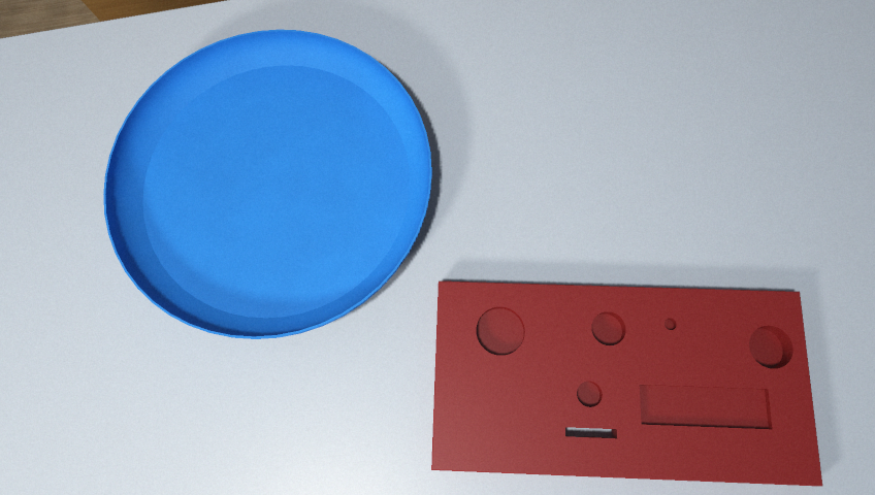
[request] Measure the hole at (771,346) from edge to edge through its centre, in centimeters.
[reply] 2.0
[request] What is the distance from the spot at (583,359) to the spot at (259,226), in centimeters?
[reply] 17.7
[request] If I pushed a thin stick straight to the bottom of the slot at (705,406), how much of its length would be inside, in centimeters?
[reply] 0.3
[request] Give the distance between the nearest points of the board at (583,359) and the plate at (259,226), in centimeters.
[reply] 2.0
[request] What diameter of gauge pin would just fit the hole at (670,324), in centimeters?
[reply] 0.6
